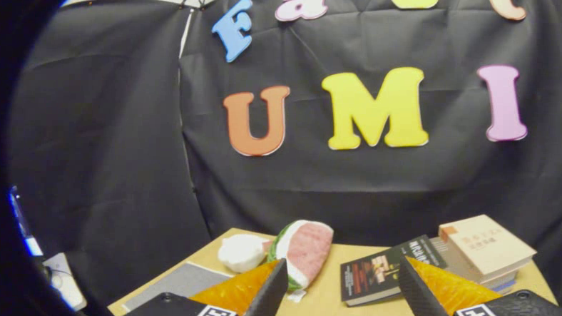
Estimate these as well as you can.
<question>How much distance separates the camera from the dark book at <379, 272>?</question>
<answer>Approx. 45.7 centimeters</answer>
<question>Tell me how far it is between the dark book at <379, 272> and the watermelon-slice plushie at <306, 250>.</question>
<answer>Approx. 20.6 centimeters</answer>
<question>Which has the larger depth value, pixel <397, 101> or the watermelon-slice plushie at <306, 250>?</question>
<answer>Pixel <397, 101></answer>
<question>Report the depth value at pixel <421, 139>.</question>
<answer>Approx. 66.6 centimeters</answer>
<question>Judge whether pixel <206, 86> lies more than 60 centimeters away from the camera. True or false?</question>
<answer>True</answer>
